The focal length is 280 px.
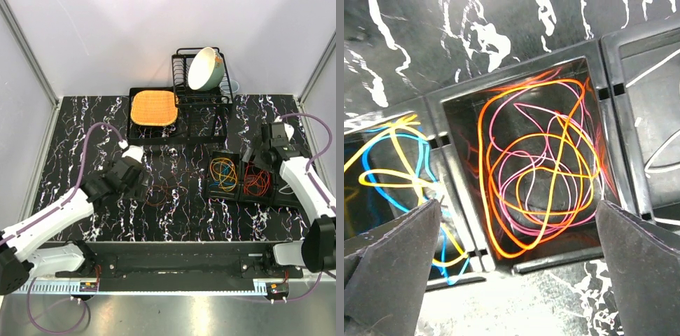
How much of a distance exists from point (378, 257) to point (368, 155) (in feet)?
0.76

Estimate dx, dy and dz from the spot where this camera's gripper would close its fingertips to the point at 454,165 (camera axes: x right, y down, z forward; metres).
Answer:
(-0.044, -0.023, 0.049)

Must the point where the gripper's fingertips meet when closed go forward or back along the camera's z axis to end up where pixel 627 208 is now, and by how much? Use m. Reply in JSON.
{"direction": "forward", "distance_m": 0.037}

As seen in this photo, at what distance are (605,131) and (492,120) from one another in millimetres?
118

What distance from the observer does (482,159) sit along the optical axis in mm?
245

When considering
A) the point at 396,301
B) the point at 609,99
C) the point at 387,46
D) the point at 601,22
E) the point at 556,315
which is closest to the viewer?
the point at 396,301

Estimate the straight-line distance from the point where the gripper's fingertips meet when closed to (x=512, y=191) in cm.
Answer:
12.8

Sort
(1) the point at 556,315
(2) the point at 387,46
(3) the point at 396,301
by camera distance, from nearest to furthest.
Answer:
(3) the point at 396,301 < (2) the point at 387,46 < (1) the point at 556,315

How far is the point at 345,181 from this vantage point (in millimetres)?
247

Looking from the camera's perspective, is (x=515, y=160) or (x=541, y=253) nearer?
(x=541, y=253)

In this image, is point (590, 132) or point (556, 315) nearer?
point (590, 132)

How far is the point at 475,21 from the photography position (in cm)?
25.0

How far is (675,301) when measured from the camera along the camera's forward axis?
2.86 inches

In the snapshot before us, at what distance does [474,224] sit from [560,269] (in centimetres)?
13.5

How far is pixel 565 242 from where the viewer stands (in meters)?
0.25

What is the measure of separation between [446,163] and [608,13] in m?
0.19

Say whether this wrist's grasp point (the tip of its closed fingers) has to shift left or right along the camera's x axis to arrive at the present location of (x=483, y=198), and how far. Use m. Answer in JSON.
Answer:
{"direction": "left", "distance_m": 0.025}

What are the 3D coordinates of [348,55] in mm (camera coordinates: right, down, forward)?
(-161, -110, 273)

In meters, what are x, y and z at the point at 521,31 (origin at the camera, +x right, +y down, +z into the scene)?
(0.008, -0.123, 0.247)

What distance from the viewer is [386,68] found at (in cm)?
27.0

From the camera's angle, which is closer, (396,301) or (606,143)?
(396,301)

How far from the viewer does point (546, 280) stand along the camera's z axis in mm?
296

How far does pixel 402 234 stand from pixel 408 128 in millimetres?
160

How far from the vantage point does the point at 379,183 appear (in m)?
0.29

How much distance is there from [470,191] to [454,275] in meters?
0.10

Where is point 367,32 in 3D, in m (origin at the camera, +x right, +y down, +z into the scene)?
(-0.138, -0.130, 0.265)

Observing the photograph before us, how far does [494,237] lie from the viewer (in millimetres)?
219
